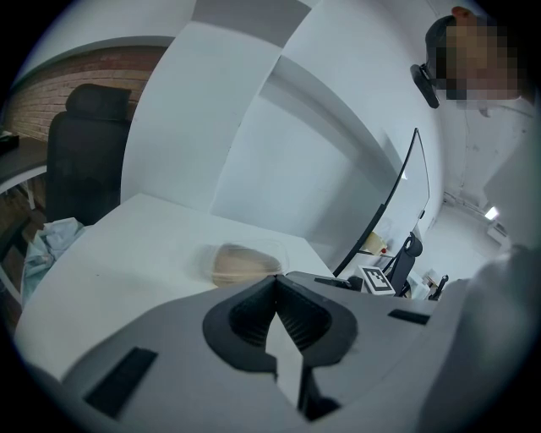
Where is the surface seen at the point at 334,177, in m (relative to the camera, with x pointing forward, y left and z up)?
(0.797, -0.415, 0.256)

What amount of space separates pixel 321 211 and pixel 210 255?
0.800 meters

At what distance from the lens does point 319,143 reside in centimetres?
66.8

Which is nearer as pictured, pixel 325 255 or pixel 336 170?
pixel 336 170

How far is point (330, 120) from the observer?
618 mm

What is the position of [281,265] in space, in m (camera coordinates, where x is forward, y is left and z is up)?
(0.413, -0.031, -0.169)

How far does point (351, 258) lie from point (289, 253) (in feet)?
1.556

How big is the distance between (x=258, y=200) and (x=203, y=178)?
13.92 inches

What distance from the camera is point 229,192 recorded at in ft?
2.170

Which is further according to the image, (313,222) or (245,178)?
(313,222)

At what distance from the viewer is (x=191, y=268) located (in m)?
0.245

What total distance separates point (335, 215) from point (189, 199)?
3.158ft

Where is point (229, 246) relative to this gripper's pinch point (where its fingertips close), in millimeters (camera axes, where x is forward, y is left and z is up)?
(203, 119, -28)

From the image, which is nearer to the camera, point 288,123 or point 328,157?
point 288,123

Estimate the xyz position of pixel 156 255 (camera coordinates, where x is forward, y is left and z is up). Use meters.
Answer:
(0.218, 0.256, -0.091)

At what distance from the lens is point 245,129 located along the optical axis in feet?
1.788

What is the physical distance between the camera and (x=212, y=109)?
33.1 centimetres

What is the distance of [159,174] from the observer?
1.200 feet

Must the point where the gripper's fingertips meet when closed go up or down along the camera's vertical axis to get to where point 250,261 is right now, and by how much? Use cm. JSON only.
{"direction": "down", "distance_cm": 6.3}

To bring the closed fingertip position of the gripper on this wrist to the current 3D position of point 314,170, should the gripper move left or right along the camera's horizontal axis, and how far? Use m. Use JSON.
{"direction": "right", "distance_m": 0.249}

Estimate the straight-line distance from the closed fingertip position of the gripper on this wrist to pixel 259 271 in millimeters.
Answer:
199

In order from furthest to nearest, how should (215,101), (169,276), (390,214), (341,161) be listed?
(390,214), (341,161), (215,101), (169,276)

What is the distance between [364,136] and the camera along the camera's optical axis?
0.621 metres

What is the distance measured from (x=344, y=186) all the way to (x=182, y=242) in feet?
3.248

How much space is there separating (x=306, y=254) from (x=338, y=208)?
56.8 centimetres

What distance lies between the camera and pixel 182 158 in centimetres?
37.0

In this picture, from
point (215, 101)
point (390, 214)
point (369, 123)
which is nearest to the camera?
point (215, 101)
